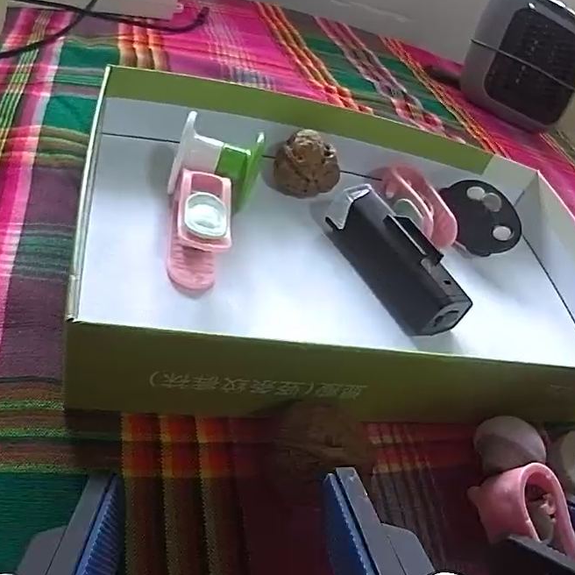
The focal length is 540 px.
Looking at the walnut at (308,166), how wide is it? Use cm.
Around 2.7 cm across.
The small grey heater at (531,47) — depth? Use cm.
37.1 cm.
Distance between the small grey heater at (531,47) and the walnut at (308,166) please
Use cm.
~34.4 cm
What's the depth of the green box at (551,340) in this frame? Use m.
0.222 m, roughly.
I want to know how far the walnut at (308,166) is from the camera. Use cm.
The depth is 21.5 cm.
